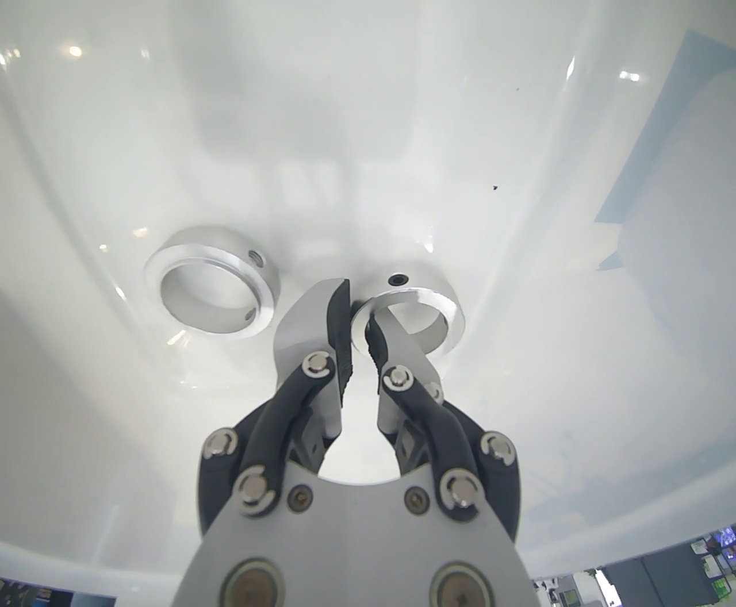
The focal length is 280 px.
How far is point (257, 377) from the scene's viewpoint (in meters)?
0.161

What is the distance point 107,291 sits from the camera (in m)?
0.118

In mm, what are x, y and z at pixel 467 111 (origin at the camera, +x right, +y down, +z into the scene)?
(34, -60, 82)

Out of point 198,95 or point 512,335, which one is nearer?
point 198,95

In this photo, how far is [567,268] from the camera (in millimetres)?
125

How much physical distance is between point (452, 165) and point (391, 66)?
0.035m

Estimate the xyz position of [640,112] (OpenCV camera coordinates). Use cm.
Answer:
(9.6, -6.6, 8.2)

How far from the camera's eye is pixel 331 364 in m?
0.088

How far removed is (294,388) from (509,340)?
12.8cm

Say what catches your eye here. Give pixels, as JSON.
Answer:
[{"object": "clear plastic tray", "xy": [402, 143]}, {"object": "silver metal ring", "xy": [428, 310]}]

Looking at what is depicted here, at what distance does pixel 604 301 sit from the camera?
14.2 cm

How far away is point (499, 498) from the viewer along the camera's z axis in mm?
61

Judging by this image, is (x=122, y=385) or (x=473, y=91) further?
(x=122, y=385)

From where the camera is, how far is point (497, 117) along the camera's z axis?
8.3 cm

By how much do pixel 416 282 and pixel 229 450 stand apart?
8.9 cm

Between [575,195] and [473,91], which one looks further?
[575,195]

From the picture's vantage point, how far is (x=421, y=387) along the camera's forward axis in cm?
8.5

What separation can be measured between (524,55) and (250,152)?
0.086 m
